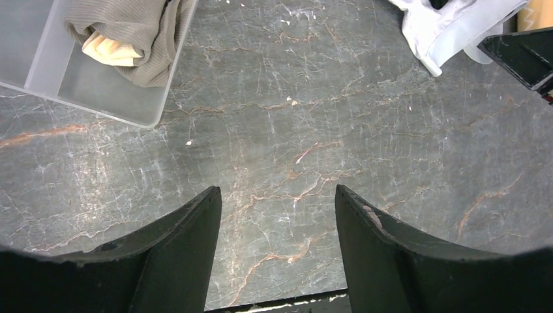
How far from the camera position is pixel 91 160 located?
0.727 ft

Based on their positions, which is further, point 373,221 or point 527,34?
point 527,34

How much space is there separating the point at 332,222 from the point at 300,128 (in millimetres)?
114

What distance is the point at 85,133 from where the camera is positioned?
0.717 feet

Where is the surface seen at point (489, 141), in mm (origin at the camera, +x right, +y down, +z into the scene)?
(316, -23, 423)

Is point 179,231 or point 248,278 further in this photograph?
point 248,278

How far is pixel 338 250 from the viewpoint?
326mm

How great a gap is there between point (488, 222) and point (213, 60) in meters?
0.471

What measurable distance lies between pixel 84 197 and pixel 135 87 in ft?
0.317

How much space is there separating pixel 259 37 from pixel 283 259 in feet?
0.740

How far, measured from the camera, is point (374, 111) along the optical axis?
0.330m

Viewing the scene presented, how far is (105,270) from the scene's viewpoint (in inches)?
1.98

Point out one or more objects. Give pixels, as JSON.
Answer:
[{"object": "clear divided tray", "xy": [98, 98]}]

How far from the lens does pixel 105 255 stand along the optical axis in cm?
6.5

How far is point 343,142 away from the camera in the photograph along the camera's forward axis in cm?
31.6

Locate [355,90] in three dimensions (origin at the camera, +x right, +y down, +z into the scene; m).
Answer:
(0.084, -0.075, 0.317)

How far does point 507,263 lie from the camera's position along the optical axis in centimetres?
4.0
